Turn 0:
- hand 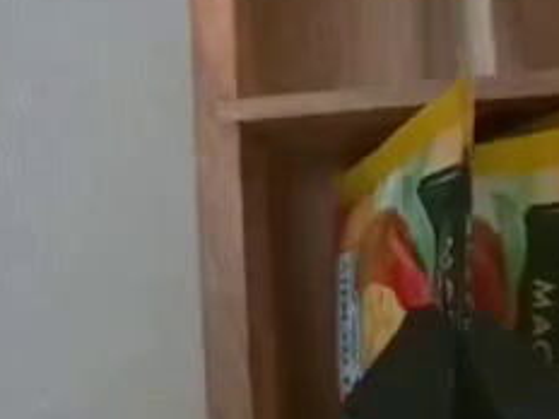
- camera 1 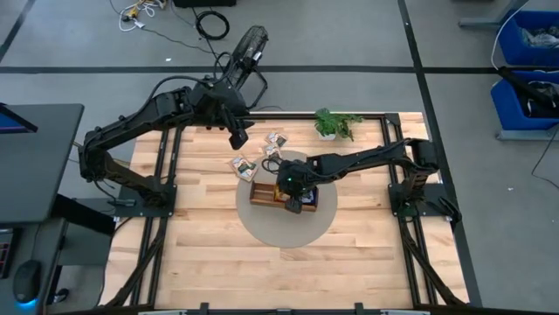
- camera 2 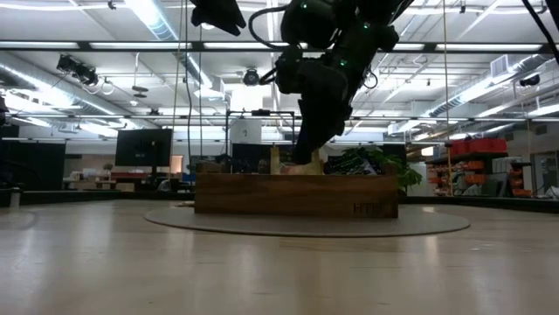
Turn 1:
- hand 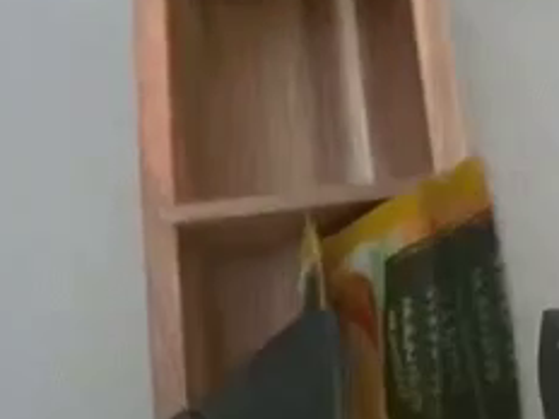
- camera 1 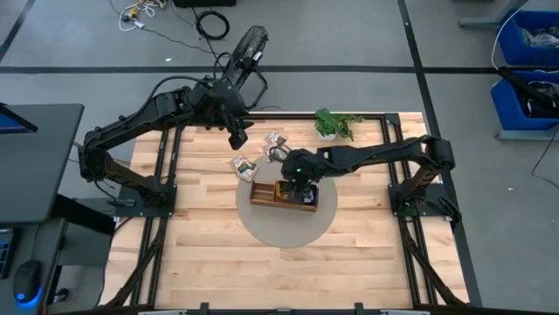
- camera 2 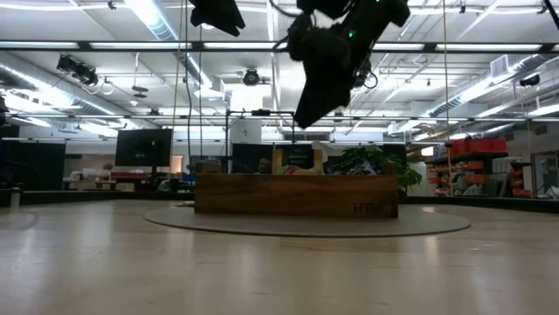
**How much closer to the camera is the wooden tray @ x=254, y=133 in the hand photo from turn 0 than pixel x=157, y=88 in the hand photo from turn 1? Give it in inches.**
2.1

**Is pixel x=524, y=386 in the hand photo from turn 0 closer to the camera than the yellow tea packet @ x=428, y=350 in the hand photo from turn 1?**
yes

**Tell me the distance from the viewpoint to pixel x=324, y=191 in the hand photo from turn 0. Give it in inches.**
6.7

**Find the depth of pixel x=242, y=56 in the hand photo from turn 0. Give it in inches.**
5.8

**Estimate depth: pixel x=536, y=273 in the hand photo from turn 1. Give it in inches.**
8.7

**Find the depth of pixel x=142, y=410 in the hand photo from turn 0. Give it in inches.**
7.2

